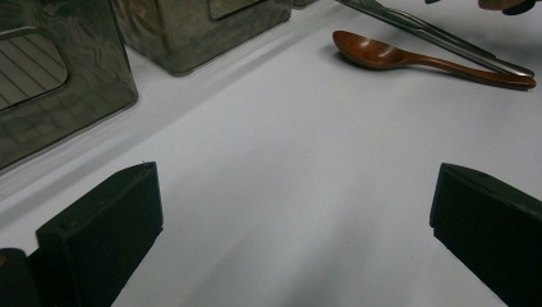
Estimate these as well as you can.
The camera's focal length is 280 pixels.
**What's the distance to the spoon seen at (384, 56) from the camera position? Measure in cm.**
23.5

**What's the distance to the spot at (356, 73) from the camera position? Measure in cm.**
23.7

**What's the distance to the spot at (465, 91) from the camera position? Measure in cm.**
23.5

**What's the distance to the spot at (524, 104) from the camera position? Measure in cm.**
23.1

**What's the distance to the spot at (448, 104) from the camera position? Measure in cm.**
22.2

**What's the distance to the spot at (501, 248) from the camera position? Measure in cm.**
6.6

